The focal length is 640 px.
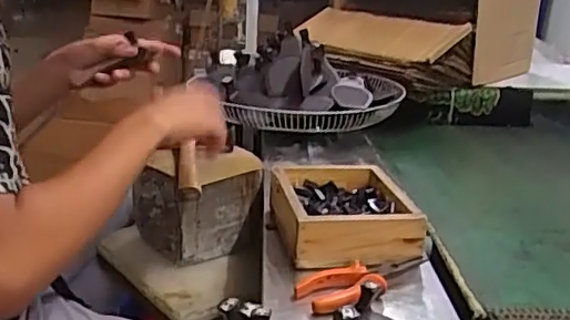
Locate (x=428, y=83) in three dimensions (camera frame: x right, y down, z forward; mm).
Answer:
(342, -182, 1524)

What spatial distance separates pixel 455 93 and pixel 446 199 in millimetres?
665

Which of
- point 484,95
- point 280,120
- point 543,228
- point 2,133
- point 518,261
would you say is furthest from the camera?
point 484,95

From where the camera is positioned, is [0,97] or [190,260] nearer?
[0,97]

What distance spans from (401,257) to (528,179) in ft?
1.797

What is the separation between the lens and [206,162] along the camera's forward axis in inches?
36.18

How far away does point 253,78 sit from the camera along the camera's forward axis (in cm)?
129.7

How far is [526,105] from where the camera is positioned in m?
1.706

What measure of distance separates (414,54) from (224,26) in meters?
0.587

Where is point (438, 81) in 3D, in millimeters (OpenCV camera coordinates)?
(371, -190, 1546)

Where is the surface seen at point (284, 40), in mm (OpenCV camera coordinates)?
(-1, -254, 1349)

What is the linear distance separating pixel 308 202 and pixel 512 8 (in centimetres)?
117.2

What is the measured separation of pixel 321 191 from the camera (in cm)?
83.3

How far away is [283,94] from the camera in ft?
4.019

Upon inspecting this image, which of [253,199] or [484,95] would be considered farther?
[484,95]

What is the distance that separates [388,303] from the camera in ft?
2.192

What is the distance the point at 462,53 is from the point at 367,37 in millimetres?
274

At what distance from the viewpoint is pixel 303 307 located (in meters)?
0.639

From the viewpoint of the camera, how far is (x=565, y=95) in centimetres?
166.9

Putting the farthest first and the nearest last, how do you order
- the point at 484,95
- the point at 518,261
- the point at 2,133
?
the point at 484,95, the point at 518,261, the point at 2,133

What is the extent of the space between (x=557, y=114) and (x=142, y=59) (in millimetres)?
1351

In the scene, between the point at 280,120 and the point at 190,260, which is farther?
the point at 280,120

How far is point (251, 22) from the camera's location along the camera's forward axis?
173.5 cm
